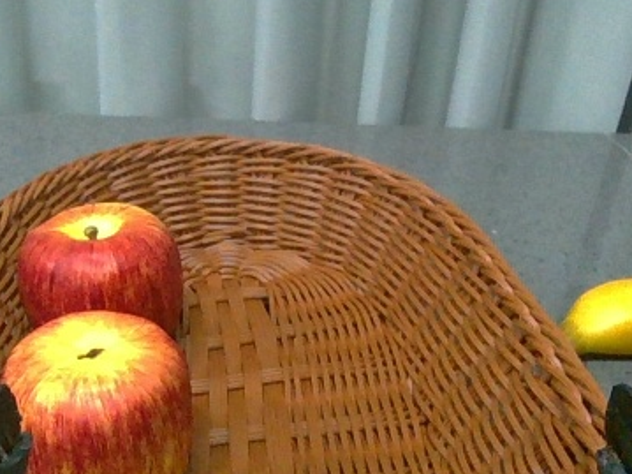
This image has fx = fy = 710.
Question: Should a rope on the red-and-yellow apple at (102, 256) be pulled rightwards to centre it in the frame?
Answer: Yes

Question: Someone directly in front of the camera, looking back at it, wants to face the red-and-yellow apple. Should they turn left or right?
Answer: Right

